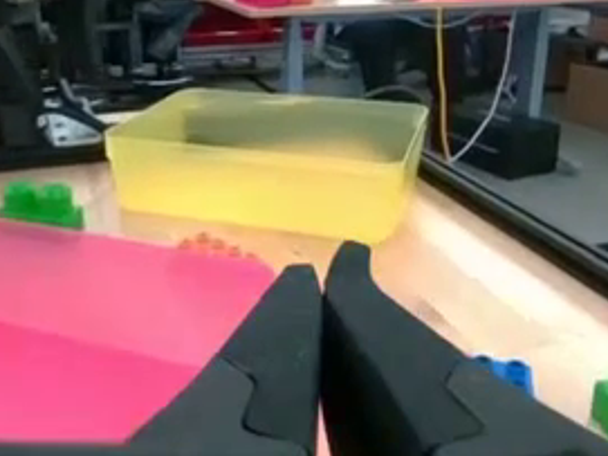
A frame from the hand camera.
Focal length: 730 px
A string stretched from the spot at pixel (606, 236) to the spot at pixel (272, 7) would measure 5 ft.
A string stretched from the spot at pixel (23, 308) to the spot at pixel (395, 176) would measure 1 ft.
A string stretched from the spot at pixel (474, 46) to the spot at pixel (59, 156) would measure 11 ft.
